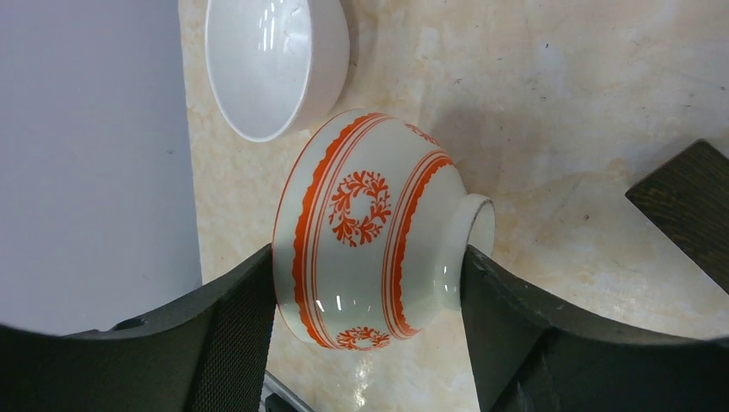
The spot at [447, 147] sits 20.4 cm from the camera.
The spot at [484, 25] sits 17.9 cm from the camera.
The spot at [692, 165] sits 12.8 cm from the camera.
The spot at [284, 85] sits 26.4 cm from the camera.
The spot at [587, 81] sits 15.5 cm from the camera.
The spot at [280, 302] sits 12.7 cm from the camera.
